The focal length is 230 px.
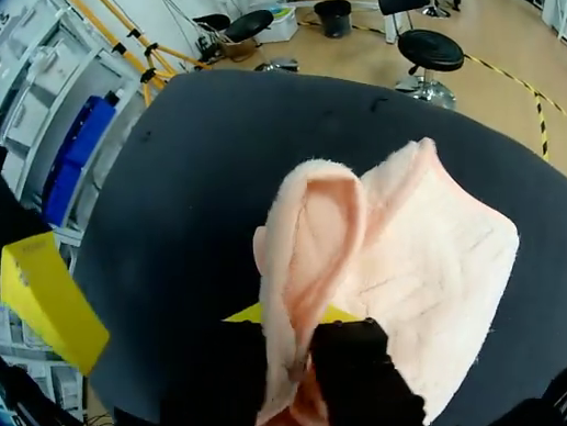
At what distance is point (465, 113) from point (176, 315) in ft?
4.389

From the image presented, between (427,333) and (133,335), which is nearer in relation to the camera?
(427,333)

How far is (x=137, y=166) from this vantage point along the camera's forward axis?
0.321 m

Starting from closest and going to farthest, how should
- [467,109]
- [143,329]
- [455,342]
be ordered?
[455,342] → [143,329] → [467,109]

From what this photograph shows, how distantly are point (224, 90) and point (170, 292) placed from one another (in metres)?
0.280

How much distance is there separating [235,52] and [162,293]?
6.171ft

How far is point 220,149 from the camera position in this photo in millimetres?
256

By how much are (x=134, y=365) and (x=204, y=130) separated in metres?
0.331

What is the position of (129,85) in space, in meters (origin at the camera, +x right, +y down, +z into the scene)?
(-1.088, -0.902, 1.173)

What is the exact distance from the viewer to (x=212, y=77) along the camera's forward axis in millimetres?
328

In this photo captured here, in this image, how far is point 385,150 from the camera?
18.7cm

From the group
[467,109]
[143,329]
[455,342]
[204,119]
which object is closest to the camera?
[455,342]

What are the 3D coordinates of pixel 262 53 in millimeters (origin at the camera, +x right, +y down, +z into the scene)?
(-169, -1187, 1419)

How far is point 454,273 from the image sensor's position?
0.420ft

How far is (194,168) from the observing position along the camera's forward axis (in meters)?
0.261

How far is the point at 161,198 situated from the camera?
0.880 ft

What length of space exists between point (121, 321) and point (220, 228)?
0.215m

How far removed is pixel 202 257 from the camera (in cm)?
21.6

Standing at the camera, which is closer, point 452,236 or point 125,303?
point 452,236

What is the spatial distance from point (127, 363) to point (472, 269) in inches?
15.89

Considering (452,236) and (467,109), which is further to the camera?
(467,109)

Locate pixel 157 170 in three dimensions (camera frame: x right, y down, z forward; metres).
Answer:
(-0.181, -0.061, 0.292)

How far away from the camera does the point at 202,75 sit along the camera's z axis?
0.343 meters
